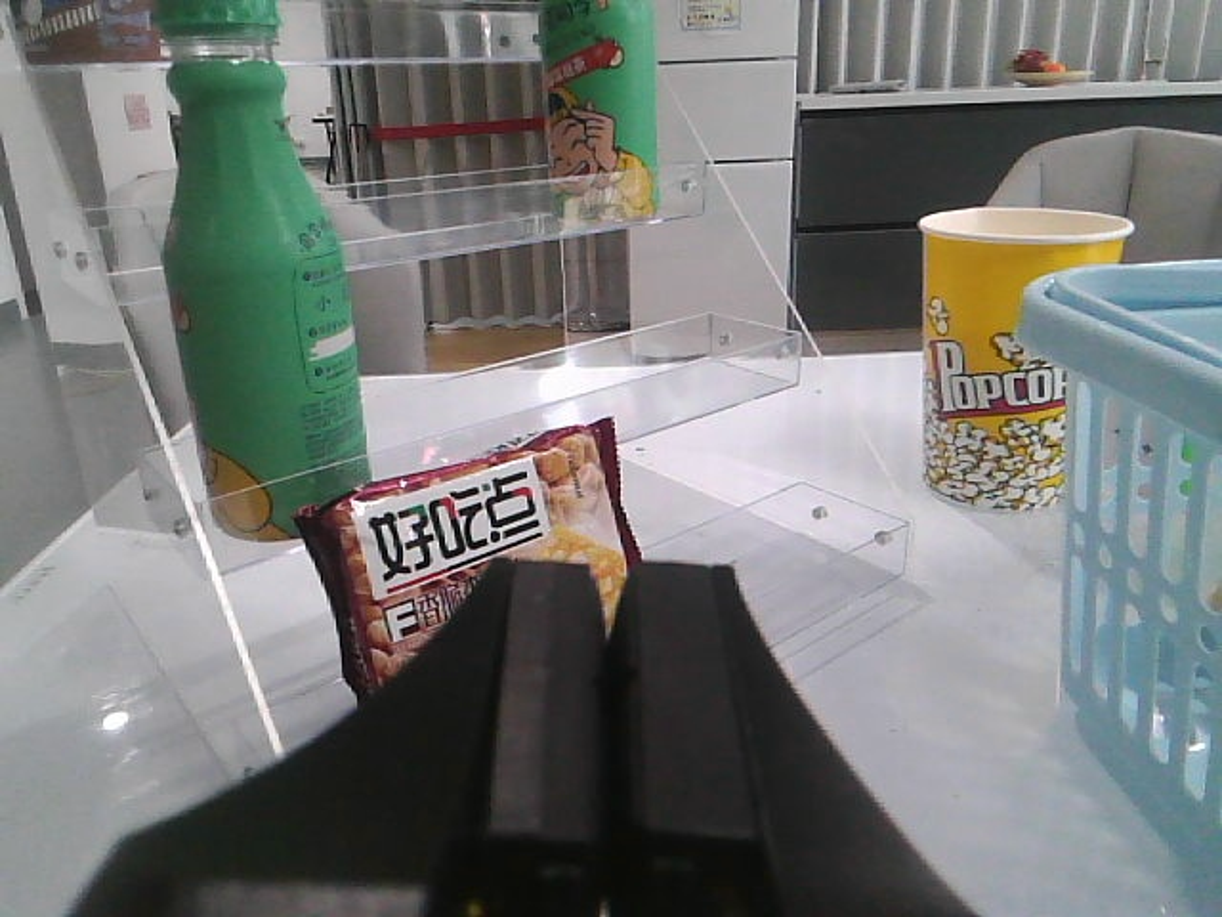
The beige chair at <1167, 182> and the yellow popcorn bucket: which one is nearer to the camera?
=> the yellow popcorn bucket
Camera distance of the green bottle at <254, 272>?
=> About 13.4 in from the camera.
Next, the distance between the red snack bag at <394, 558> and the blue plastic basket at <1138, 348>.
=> 10.2 in or so.
